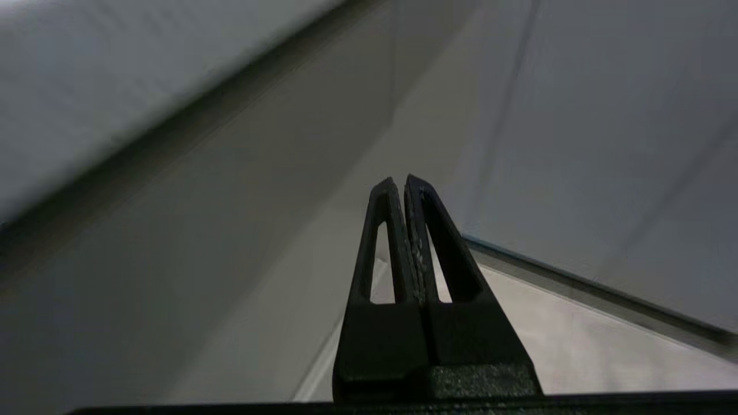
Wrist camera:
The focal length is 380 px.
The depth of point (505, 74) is 62.8 centimeters.
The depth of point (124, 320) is 17.5 centimeters.
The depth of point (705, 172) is 59.9 centimeters.
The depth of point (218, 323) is 24.0 centimeters.
